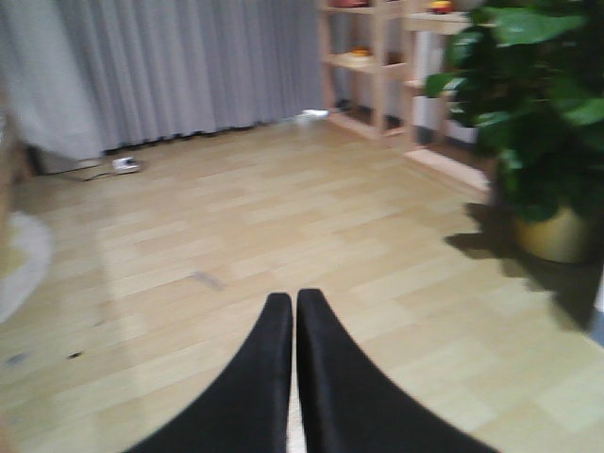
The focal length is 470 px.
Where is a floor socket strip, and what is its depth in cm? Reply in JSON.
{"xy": [123, 165], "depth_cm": 287.8}
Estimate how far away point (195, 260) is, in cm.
177.1
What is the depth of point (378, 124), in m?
2.843
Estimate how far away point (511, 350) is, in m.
1.378
